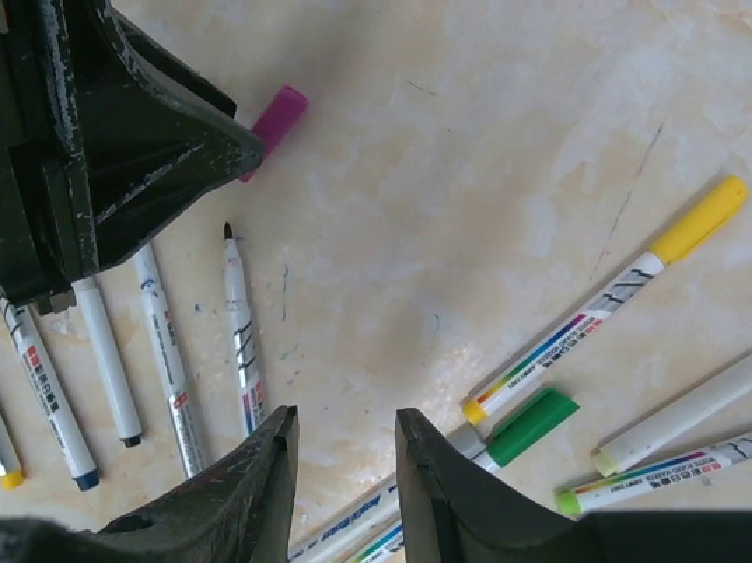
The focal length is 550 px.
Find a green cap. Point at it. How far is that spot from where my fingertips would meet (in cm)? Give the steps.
Where the fingertips would meet: at (348, 415), depth ≈ 14.9 cm
Green cap: at (548, 409), depth ≈ 22.9 cm
Ahead = object depth − fingertip depth = 22.9 − 14.9 = 8.0 cm
Right of the fingertips ≈ 8.2 cm
Down from the fingertips ≈ 0.9 cm
Distance = √(ahead² + right² + down²) = √(8.0² + 8.2² + 0.9²) = 11.5 cm
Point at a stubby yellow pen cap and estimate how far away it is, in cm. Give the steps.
Pixel: (721, 203)
Opposite edges: (661, 259), (744, 184)
Span in the image = √((744 − 661)² + (259 − 184)²) = 112 px
Actual span ≈ 4.1 cm
Depth = focal length × actual span ÷ span in the image = 550 × 4.1 ÷ 112 = 20.1 cm
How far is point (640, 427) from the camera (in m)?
0.234
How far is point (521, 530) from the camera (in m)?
0.069
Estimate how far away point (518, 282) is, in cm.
23.1
